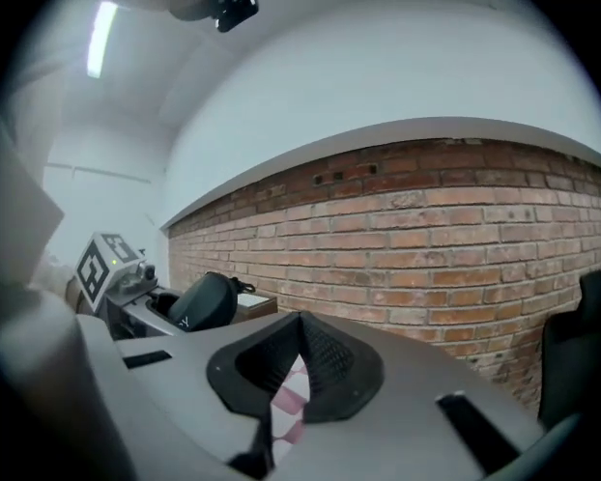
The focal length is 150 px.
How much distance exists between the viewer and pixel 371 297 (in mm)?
409

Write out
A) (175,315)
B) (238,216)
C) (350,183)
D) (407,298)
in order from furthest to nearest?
(238,216) > (350,183) > (407,298) > (175,315)

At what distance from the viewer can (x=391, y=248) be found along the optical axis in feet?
1.272

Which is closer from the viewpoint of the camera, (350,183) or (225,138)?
(350,183)

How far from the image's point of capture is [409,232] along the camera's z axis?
0.363 metres

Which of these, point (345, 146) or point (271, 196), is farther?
point (271, 196)

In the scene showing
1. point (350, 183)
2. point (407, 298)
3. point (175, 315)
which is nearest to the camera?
point (175, 315)

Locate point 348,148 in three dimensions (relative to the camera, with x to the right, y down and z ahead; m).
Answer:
(0.150, -0.294, 0.407)

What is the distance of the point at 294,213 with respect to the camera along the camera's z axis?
0.572 m

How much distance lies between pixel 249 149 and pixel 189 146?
3.604 ft

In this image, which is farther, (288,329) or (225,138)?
(225,138)

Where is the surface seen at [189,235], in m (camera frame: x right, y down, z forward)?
(-1.033, -0.052, 1.183)

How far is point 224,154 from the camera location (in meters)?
0.635

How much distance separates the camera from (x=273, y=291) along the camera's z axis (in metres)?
0.611

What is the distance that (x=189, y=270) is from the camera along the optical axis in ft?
3.813

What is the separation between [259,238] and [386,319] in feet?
1.968

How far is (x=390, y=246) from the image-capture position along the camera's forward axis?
0.390m

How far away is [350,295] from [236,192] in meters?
0.784

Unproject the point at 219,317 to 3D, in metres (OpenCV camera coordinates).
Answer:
(-0.095, 0.090, 0.148)

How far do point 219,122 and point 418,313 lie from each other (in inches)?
54.06

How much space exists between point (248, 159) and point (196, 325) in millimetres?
581

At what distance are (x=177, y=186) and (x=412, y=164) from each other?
1743 mm

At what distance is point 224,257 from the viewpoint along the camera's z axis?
0.825 metres
